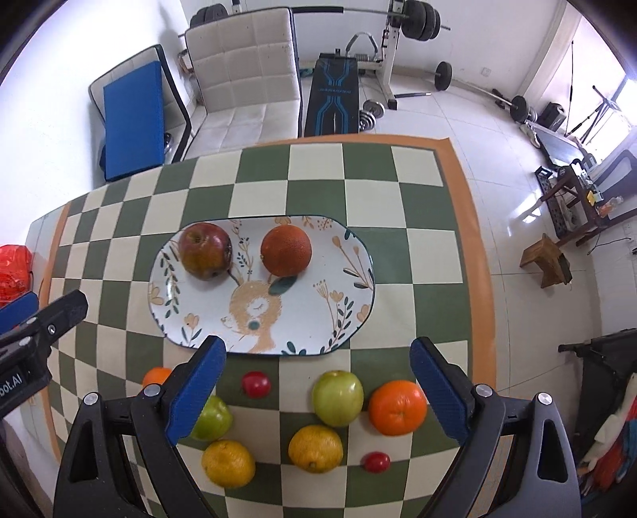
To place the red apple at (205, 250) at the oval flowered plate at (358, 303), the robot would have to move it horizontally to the right in the image.
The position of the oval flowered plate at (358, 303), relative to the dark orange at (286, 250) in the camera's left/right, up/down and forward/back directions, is 8 cm to the right, 6 cm down and 2 cm forward.
